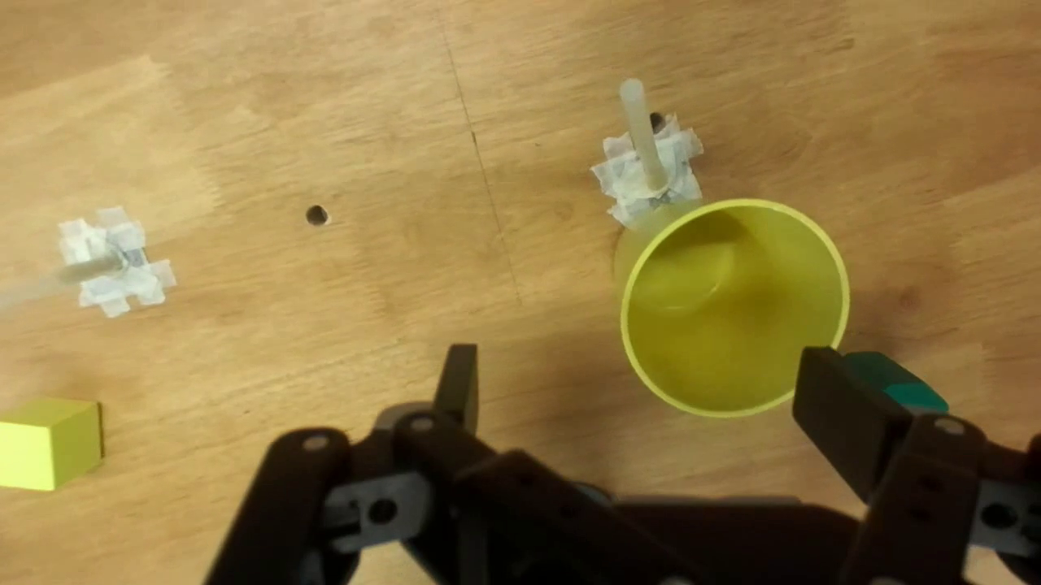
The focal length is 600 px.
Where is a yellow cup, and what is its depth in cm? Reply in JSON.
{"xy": [732, 281], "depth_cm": 27.1}
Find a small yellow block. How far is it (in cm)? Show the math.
Position in the image: (52, 427)
Endpoints: (50, 398), (50, 489)
Size in pixels = 489 - 398 = 91 px
Real size ≈ 4.3 cm
Distance from the camera = focal length * real size / size in pixels = 600 * 4.3 / 91 = 28.4 cm
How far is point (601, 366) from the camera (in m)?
0.292
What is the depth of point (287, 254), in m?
0.276
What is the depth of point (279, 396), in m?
0.296
